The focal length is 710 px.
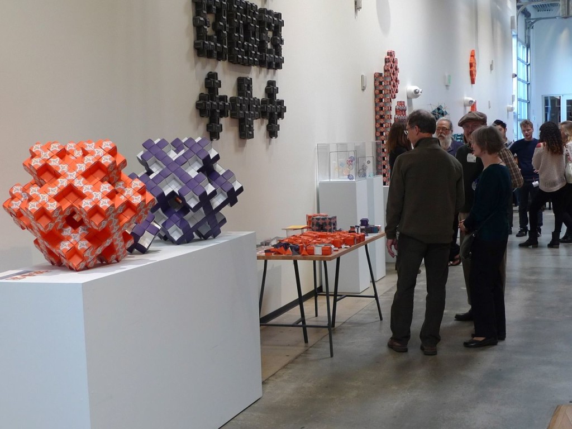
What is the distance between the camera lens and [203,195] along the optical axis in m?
3.30

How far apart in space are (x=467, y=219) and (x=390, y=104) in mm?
4079

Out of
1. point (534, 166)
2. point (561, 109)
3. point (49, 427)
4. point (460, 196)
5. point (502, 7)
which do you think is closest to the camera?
point (49, 427)

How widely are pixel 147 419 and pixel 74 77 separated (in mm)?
1741

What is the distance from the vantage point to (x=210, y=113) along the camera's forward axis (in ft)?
15.2

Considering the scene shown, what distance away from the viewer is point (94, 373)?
2.41 m

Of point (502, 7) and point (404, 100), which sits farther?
point (502, 7)

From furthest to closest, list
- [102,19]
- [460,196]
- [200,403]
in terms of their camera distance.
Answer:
[460,196]
[102,19]
[200,403]

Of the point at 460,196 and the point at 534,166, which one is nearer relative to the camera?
the point at 460,196

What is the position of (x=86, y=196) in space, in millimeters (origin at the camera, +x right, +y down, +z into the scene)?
(-732, -64, 2588)

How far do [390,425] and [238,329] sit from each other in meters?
0.86

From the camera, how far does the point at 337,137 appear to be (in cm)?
698

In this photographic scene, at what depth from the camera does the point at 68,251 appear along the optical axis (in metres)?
2.58

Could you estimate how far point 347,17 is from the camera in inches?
283

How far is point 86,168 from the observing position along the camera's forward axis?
266 cm

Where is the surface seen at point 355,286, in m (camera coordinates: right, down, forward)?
(0.63, 0.65, 6.41)

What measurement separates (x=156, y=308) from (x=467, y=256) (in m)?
2.46

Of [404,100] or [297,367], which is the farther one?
[404,100]

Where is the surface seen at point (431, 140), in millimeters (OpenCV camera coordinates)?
(898, -457, 4359)

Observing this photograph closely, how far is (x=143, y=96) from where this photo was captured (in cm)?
403

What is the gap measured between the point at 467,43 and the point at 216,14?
9936mm

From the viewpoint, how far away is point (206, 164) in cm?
341

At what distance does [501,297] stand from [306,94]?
257 cm
